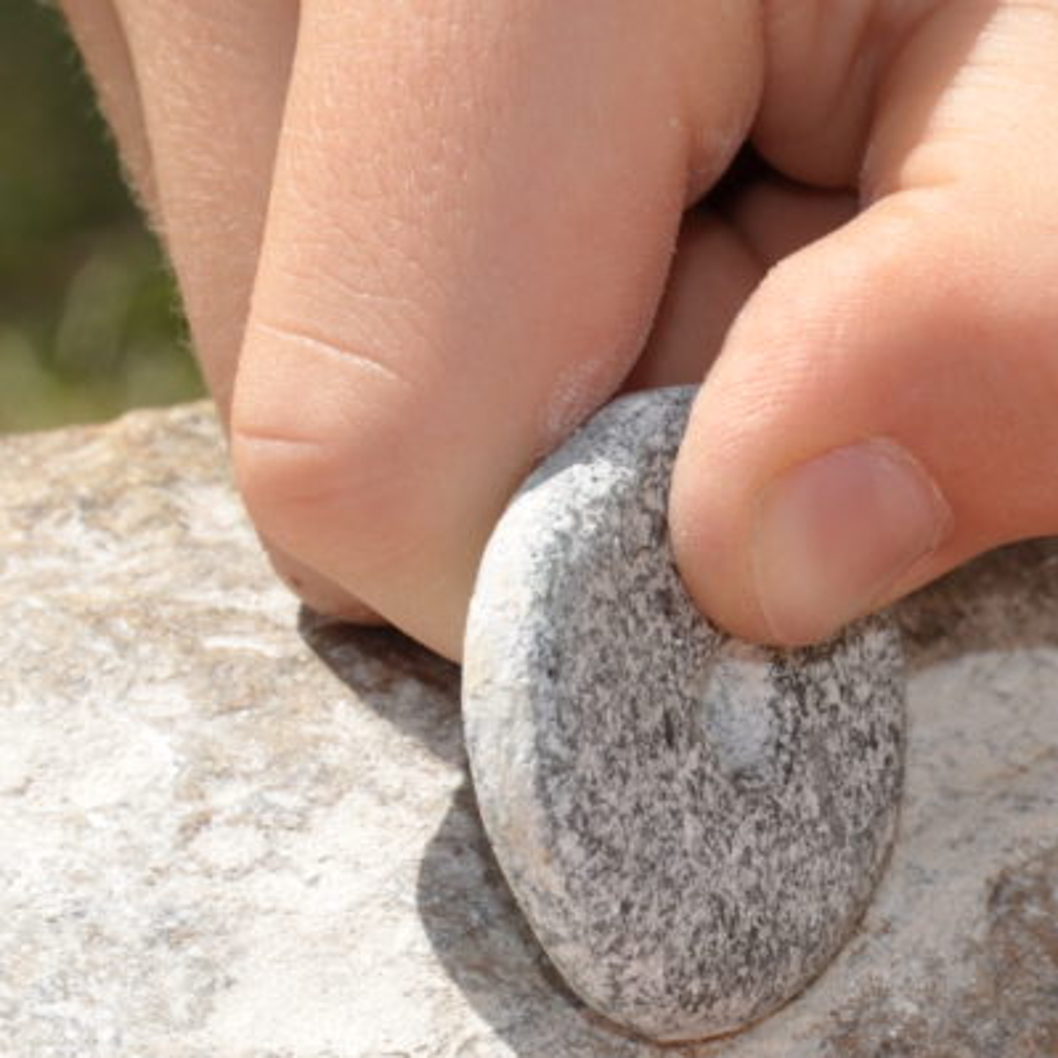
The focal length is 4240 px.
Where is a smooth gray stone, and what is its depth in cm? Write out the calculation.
Pixel: (666, 751)
Edges: (563, 446), (759, 1019)
Size in the image = √((759 − 563)² + (1019 − 446)²) = 606 px
True size ≈ 3.8 cm
Depth = focal length × true size ÷ size in the image = 4240 × 3.8 ÷ 606 = 26.6 cm
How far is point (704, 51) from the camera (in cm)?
27.5
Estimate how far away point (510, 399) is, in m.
0.269
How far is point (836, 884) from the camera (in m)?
0.278
